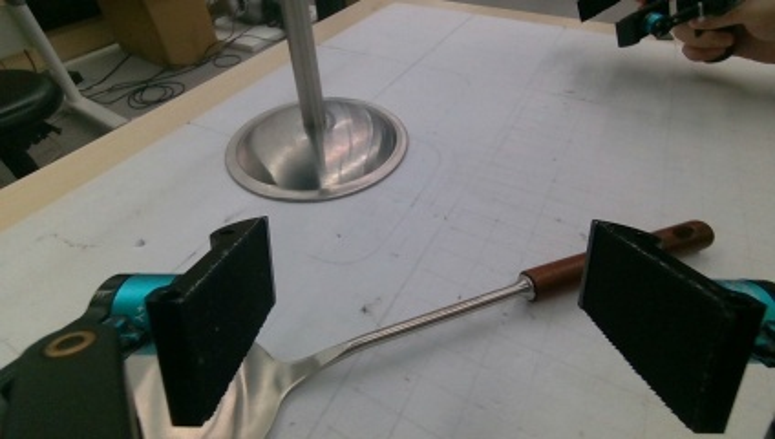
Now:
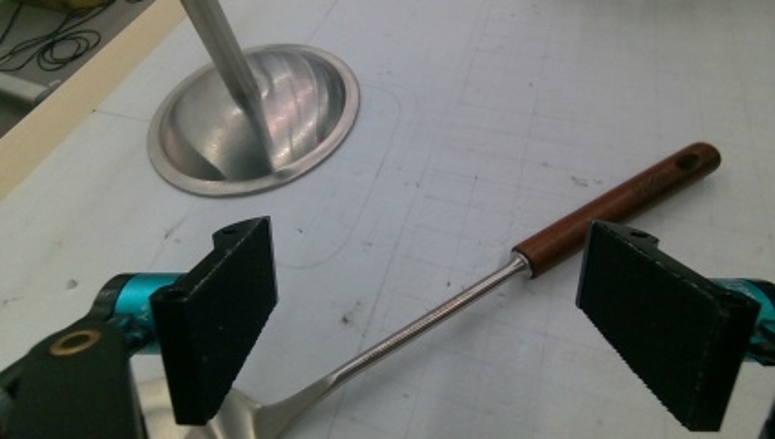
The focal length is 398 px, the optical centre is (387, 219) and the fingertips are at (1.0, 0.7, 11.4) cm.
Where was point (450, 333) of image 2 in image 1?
[455, 336]
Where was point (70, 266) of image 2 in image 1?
[142, 229]
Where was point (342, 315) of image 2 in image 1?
[362, 306]
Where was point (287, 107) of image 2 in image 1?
[343, 145]
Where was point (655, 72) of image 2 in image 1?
[664, 166]
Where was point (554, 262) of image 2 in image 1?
[555, 292]
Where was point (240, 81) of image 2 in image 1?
[314, 114]
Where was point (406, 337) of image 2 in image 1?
[416, 326]
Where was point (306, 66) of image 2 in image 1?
[366, 117]
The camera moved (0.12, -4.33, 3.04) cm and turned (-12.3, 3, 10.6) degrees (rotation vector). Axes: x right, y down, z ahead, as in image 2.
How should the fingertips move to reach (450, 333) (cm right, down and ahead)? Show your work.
Same point in image 1: (455, 336)
Lens distortion: small
Without the rotation = (455, 336) rotated by (12.3, -3, -10.6) degrees = (444, 235)
Parallax in y = 235 - 333 = -98 px
Pixels from centre = 235 - 219 = 16 px
Depth = (focal length * move down - pixels from centre * move ahead) / parallax = (398 * (-4.33) - 16 * 3.04) / (-98) = (-1723.34 - 48.64) / (-98) = -1771.98 / (-98) = 18.1 cm
Right of the camera = (x - centre x) * depth / focal length = (450 - 387) * 18.1 / 398 = 2.9 cm
Down from the camera = (y - centre y) * depth / focal length = (333 - 219) * 18.1 / 398 = 5.2 cm
From the fingertips = (right, down, depth) - fingertips = (2.9, 5.2, 18.1) - (1.0, 0.7, 11.4) = (1.9, 4.5, 6.7) cm
Would closing now pinch that exact spot? no
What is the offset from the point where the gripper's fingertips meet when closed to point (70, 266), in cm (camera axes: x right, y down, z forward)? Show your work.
Same point in image 1: (142, 229)
Lens distortion: small
Without the rotation = (142, 229) rotated by (12.3, -3, -10.6) degrees = (109, 191)
Parallax in y = 191 - 266 = -75 px
Pixels from centre = 191 - 219 = -28 px
Depth = (focal length * move down - pixels from centre * move ahead) / parallax = (398 * (-4.33) - (-28) * 3.04) / (-75) = (-1723.34 - (-85.12)) / (-75) = -1638.22 / (-75) = 21.8 cm
Right of the camera ≈ -17.6 cm
Down from the camera ≈ 2.6 cm
From the fingertips = (right, down, depth) - fingertips = (-17.6, 2.6, 21.8) - (1.0, 0.7, 11.4) = (-18.6, 1.9, 10.4) cm
Would closing now pinch that exact spot? no
